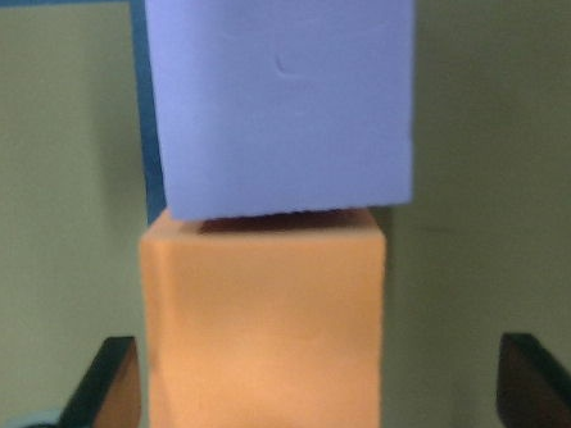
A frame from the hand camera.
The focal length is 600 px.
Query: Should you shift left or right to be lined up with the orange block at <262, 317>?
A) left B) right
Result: A) left
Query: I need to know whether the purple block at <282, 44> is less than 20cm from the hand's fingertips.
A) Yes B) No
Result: A) Yes
